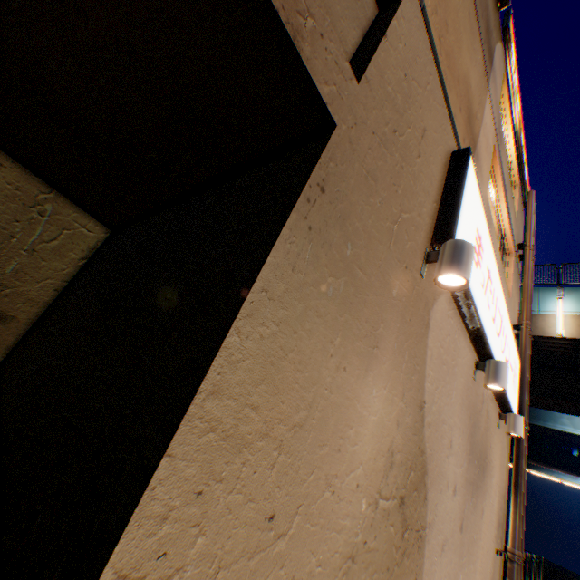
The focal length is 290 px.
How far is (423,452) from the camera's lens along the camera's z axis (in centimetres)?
289

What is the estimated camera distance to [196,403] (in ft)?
3.62

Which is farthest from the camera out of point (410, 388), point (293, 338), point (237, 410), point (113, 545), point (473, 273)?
point (473, 273)

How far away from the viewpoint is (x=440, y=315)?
3350 mm

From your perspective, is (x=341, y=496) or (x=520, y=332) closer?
(x=341, y=496)

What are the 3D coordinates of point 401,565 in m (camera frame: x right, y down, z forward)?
(0.94, 2.34, 2.46)

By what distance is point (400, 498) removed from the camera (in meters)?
2.46

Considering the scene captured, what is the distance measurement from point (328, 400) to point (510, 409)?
20.5 ft

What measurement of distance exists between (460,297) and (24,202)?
5.97 m

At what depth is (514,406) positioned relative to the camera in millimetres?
6367

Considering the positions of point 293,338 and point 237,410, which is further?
point 293,338

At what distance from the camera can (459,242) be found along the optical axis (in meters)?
2.70

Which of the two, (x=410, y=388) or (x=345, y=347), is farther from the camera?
(x=410, y=388)

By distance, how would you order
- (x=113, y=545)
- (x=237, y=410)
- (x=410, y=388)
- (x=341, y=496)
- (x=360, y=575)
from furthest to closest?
(x=410, y=388) → (x=360, y=575) → (x=341, y=496) → (x=237, y=410) → (x=113, y=545)

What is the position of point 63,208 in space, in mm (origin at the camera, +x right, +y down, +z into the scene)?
(-3426, -1229, 4395)

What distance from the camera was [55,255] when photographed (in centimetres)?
432

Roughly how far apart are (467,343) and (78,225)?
618cm

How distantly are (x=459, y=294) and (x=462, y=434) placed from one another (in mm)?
2046

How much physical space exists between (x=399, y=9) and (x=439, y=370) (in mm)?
3534

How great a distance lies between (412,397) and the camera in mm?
2695

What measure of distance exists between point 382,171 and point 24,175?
485cm

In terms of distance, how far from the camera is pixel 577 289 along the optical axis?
42.1 feet

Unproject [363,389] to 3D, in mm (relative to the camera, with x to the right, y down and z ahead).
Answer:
(518, 696, 2035)
